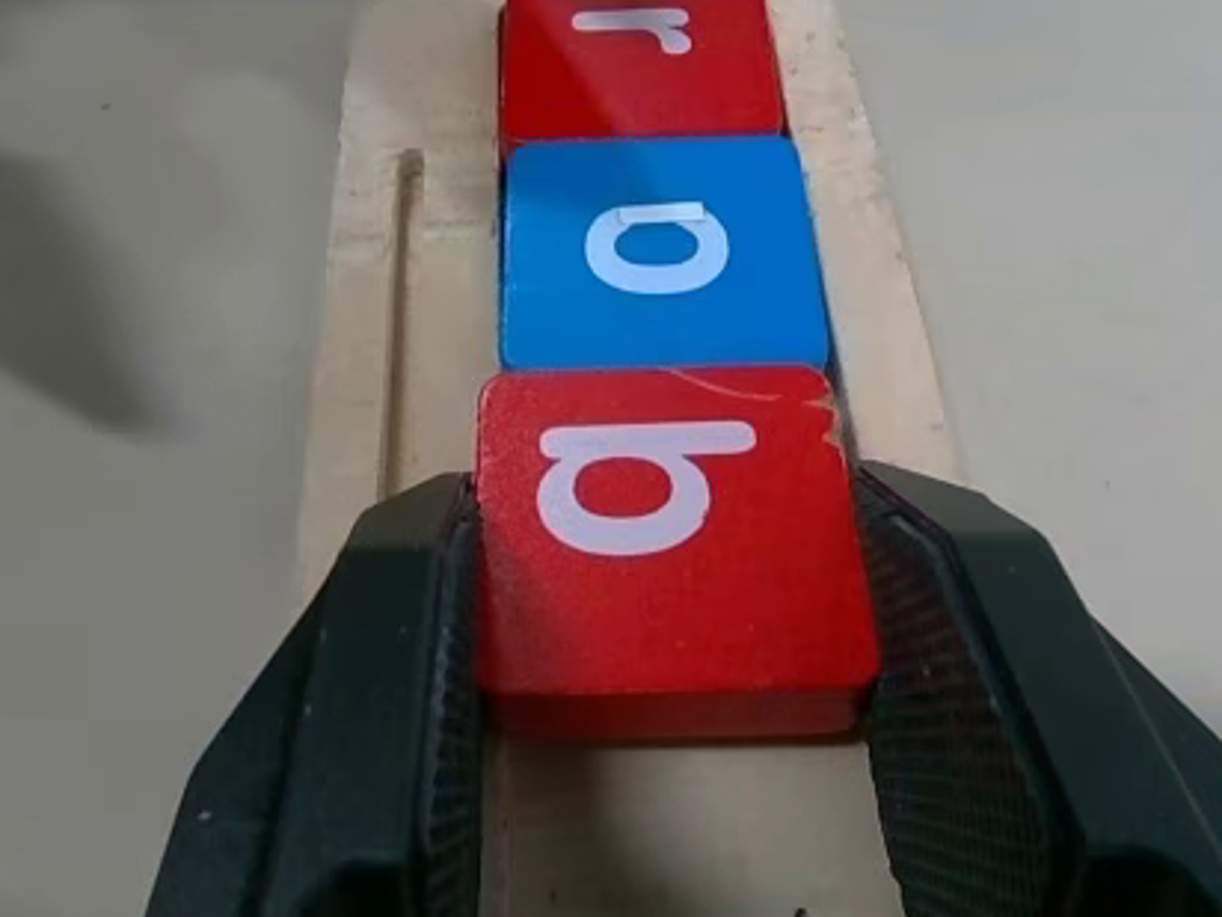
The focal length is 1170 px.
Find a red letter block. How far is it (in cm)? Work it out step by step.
Pixel: (671, 586)
Opposite edges: (671, 373), (679, 738)
Apparent span = √((679 - 671)² + (738 - 373)²) = 365 px
True span ≈ 2.9 cm
Distance = focal length × true span / apparent span = 1170 × 2.9 / 365 = 9.3 cm
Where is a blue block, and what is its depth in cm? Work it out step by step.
Pixel: (654, 250)
Opposite edges: (504, 254), (813, 251)
Apparent span = √((813 - 504)² + (254 - 251)²) = 309 px
True span ≈ 3.0 cm
Distance = focal length × true span / apparent span = 1170 × 3.0 / 309 = 11.4 cm
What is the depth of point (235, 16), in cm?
15.6
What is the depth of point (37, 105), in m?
0.148
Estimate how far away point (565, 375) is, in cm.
9.9
